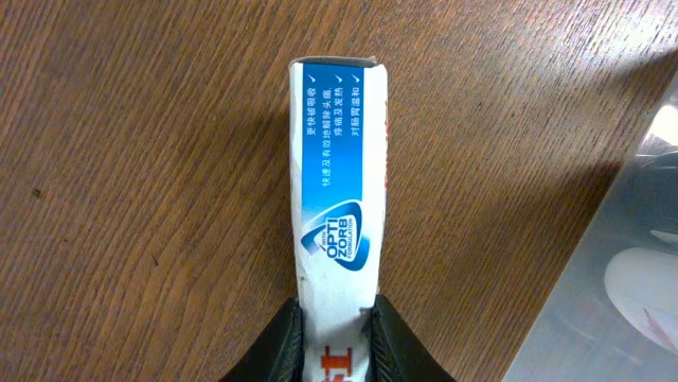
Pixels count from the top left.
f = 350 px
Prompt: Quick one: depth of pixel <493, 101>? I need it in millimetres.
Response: 135 millimetres

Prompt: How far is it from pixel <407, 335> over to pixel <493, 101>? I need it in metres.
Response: 0.102 metres

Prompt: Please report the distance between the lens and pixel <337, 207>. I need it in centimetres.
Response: 8.2 centimetres

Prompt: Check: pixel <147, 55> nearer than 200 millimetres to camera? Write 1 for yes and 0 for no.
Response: 1

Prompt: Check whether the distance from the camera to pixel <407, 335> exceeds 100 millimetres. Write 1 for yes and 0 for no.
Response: 0

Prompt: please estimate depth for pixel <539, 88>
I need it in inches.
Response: 5.3 inches

